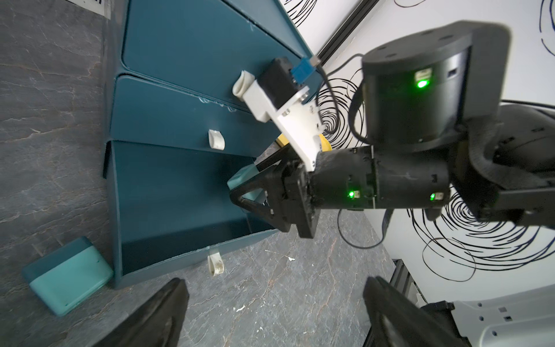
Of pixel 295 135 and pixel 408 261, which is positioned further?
pixel 408 261

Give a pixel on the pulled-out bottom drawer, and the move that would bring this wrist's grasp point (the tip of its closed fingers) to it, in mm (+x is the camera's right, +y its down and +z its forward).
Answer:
(180, 210), offset (-131, -5, 173)

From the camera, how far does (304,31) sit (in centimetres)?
65.9

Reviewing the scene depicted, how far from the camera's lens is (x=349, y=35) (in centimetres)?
70.3

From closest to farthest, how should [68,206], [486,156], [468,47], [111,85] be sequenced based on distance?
[468,47]
[486,156]
[111,85]
[68,206]

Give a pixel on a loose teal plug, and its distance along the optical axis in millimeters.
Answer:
[67, 275], 161 millimeters

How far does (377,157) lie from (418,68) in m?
0.068

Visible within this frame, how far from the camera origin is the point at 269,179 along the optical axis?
18.0 centimetres

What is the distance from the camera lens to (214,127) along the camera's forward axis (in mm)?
219

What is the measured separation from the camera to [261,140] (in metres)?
0.277

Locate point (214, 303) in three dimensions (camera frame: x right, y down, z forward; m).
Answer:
(-0.075, 0.148, 0.240)

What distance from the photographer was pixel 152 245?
0.746 feet

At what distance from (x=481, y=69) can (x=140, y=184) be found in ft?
1.077

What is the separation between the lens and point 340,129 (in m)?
0.759

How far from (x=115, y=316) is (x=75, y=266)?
5.8cm

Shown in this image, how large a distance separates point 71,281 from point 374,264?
1.951 feet

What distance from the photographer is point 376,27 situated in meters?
0.653

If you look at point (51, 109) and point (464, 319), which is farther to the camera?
point (464, 319)

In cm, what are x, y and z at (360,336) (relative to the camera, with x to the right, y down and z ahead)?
(16.1, 28.5, 36.7)
